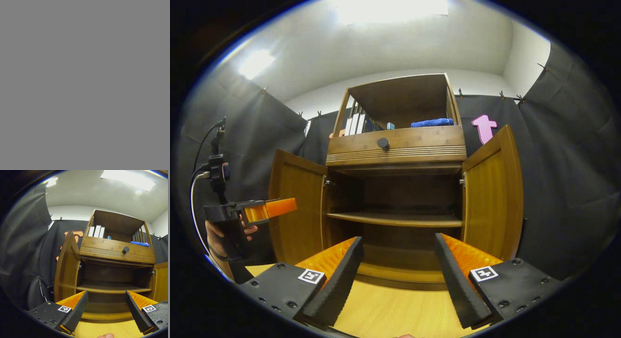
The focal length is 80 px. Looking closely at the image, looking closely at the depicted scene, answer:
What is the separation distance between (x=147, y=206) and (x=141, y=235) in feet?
6.05

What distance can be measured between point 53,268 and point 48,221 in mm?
844

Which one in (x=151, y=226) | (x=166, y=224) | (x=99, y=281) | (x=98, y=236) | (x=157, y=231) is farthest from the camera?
(x=151, y=226)

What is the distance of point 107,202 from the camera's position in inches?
68.45

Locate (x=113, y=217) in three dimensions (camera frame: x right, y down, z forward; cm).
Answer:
(31.6, -49.5, 74.4)

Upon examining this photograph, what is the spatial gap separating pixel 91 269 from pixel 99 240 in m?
0.42

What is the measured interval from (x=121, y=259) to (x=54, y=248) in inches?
35.23

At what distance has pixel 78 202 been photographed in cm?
197.6

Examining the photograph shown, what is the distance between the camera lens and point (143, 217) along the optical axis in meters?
1.68

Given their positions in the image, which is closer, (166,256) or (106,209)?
(166,256)

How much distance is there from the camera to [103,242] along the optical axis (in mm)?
491

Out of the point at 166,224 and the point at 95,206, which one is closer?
the point at 166,224

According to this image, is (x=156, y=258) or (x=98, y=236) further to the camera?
(x=156, y=258)

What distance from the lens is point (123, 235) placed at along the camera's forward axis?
91.7 centimetres

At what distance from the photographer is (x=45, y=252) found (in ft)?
3.15

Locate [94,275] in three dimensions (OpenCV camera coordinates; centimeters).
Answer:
(10.6, 27.3, 78.0)

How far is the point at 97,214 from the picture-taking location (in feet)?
2.52

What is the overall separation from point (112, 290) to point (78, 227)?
103.3 centimetres

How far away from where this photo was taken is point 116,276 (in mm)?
748

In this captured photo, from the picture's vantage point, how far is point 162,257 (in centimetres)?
73.4

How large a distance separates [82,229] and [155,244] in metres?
1.28

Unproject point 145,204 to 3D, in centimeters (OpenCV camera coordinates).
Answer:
(164.3, -178.6, 120.3)

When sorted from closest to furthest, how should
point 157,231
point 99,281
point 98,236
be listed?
point 98,236, point 99,281, point 157,231
